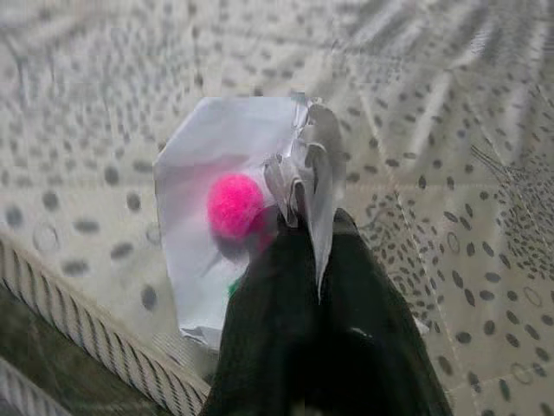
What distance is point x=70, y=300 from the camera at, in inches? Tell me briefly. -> Along the camera's viewing axis, point x=70, y=300 is 4.8 inches out.
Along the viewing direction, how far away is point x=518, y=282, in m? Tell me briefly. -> The range from the camera to point x=518, y=282 is 0.193 metres.
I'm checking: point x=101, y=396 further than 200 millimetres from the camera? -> No
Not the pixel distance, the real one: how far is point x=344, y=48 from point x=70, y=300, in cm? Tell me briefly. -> Point x=70, y=300 lies at a distance from point x=344, y=48 of about 21.1 centimetres.
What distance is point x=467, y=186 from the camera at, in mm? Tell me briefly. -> Relative to the camera, point x=467, y=186 sits at a depth of 214 millimetres.
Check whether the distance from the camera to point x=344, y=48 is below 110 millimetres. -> No
